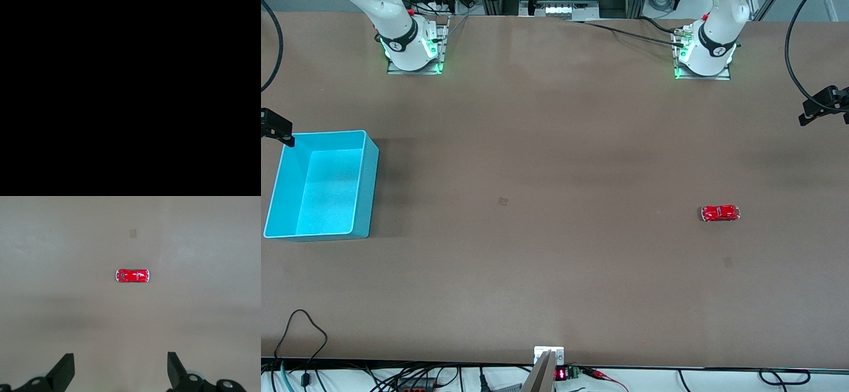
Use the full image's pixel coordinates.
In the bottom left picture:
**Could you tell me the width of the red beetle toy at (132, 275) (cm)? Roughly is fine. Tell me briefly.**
The red beetle toy at (132, 275): about 4 centimetres.

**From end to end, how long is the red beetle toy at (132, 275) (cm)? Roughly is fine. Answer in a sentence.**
I'd say 12 centimetres.

